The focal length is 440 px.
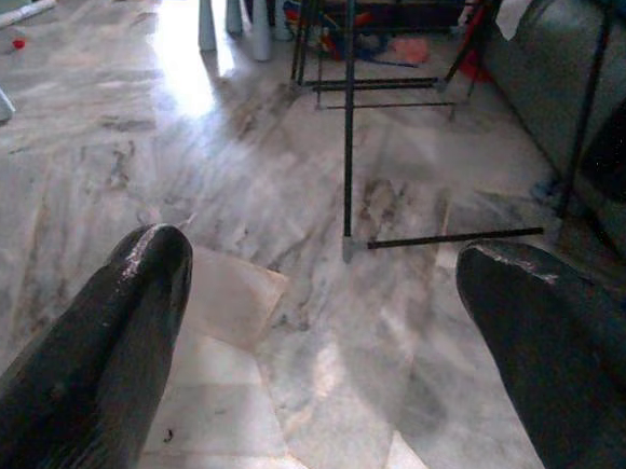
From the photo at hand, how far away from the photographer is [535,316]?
76mm

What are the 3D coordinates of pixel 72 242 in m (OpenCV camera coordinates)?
(-0.560, 0.018, 1.013)

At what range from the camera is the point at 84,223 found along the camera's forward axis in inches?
41.57

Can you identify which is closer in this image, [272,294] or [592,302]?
[592,302]

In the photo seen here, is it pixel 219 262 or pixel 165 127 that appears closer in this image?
pixel 219 262

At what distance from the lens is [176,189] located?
1.16m

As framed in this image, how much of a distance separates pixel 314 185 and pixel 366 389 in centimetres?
58.2

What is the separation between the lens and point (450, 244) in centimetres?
107.8

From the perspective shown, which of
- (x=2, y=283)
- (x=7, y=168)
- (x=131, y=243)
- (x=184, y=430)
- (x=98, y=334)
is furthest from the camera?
(x=7, y=168)

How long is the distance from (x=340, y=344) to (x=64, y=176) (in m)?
0.87

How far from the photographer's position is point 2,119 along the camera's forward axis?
1336 millimetres

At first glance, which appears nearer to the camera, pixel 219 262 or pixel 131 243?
pixel 131 243

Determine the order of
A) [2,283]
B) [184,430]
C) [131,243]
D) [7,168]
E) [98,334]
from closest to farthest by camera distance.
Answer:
[98,334]
[131,243]
[184,430]
[2,283]
[7,168]

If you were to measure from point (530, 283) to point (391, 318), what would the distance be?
2.851 feet

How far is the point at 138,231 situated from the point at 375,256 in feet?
3.17

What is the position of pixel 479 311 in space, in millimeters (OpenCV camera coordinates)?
(36, 17, 96)

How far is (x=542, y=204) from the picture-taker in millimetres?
1210

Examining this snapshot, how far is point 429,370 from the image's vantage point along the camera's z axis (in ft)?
2.77

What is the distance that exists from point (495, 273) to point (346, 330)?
32.60 inches

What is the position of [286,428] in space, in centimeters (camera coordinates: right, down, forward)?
(-4.5, 33.5, 75.7)

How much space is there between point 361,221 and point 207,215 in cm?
38.7

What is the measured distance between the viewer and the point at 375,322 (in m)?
0.91

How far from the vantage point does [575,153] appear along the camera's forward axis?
3.398 ft
